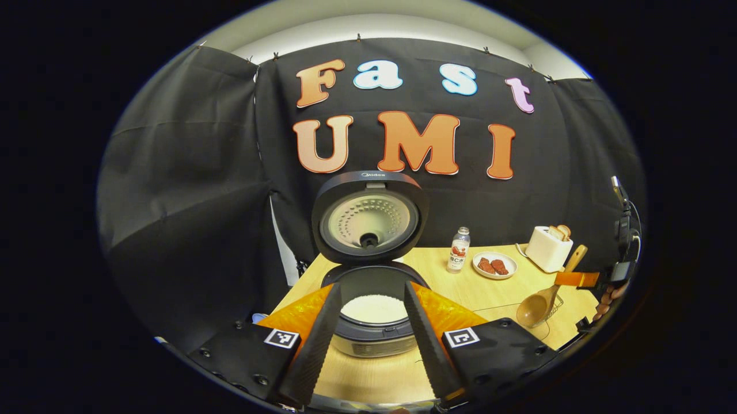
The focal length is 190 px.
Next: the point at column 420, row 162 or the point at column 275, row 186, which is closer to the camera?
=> point at column 420, row 162
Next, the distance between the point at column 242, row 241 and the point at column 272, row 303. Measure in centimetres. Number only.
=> 54.6
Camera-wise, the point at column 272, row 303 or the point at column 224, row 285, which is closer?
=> point at column 224, row 285
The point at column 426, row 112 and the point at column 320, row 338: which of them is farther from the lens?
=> point at column 426, row 112
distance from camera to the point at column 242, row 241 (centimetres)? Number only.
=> 75.2
